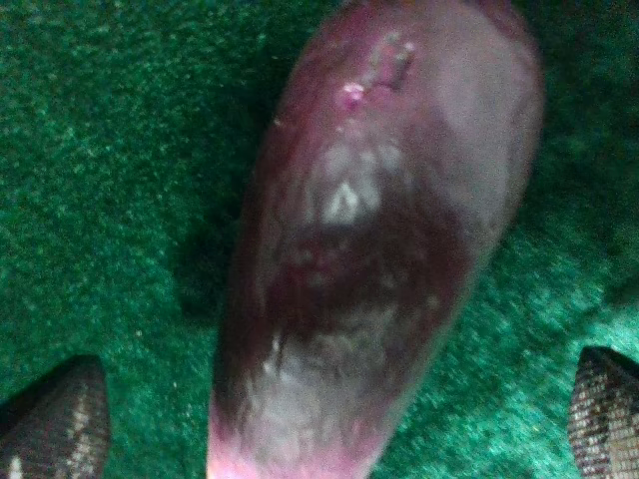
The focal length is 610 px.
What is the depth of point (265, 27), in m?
0.12
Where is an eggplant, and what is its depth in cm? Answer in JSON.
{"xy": [380, 249], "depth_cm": 9.5}
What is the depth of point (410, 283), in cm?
9.7
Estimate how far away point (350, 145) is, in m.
0.09
